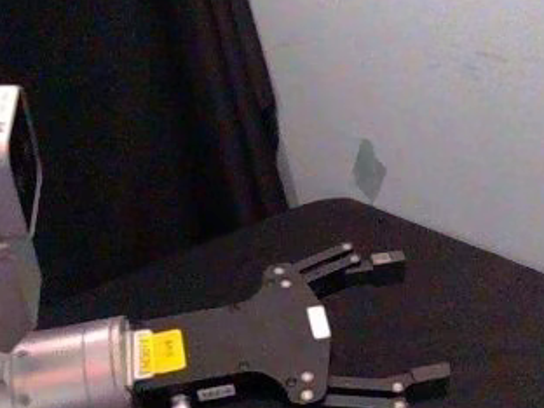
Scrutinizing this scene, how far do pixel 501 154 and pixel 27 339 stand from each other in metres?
0.430

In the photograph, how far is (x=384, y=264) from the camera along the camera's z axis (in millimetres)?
362

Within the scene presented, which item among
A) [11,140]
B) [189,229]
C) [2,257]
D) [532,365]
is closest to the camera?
[11,140]

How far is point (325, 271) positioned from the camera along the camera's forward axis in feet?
1.184

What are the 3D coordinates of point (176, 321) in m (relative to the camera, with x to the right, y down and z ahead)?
(-0.047, 0.059, 0.342)

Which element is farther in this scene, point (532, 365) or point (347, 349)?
point (347, 349)

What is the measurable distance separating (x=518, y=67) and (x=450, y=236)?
20.7 centimetres

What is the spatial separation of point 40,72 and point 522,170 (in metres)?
0.586

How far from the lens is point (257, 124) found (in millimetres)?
964

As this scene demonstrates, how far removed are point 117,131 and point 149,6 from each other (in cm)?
16.3

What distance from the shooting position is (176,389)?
0.317 metres

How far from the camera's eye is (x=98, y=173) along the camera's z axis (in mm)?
924

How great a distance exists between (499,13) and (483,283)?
0.222m

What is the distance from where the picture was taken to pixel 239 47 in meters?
0.931

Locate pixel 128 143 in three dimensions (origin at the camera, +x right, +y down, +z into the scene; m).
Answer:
(-0.188, -0.077, 0.936)

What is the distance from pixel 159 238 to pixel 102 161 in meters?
0.134

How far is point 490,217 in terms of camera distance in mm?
634

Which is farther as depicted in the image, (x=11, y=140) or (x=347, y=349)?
(x=347, y=349)

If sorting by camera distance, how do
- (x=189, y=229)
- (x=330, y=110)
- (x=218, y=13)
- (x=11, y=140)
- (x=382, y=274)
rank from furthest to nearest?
(x=189, y=229), (x=218, y=13), (x=330, y=110), (x=382, y=274), (x=11, y=140)

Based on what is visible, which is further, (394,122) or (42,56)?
(42,56)

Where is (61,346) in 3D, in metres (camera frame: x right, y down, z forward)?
(-0.097, 0.066, 0.318)

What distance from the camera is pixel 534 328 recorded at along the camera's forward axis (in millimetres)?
511

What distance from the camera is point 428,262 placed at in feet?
2.134
